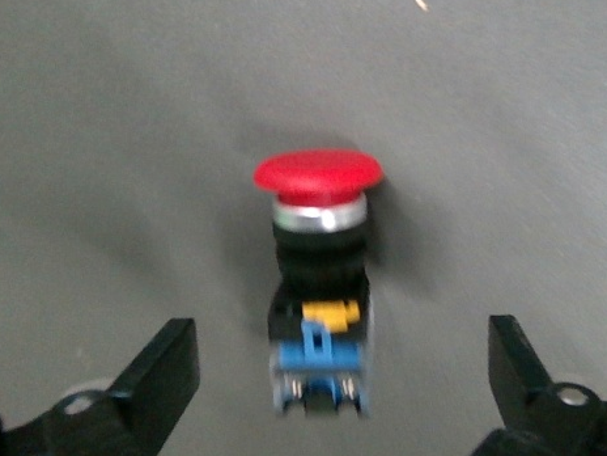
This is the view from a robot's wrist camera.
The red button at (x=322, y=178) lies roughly 60mm from the fingertips.
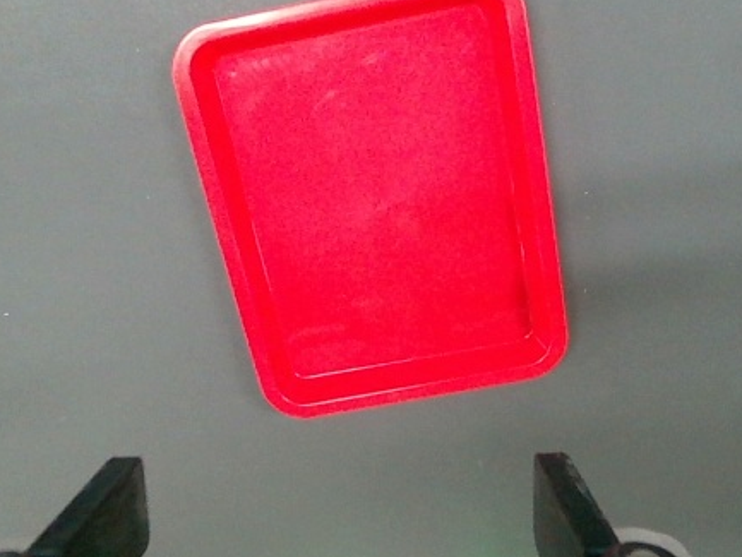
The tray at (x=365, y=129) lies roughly 399mm from the fingertips.
